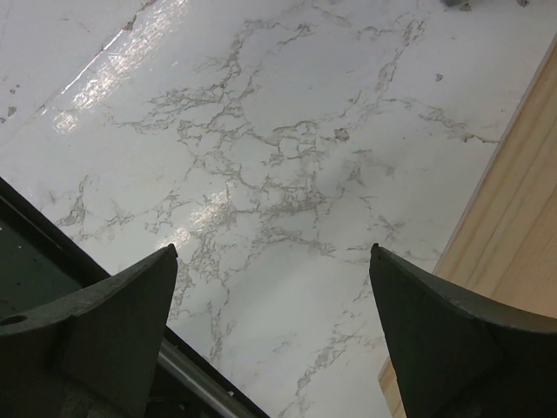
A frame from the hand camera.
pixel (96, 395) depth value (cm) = 8.4
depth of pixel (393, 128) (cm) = 26.4
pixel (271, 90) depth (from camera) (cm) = 25.2
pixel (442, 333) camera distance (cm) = 8.5
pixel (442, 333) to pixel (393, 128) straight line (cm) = 20.8
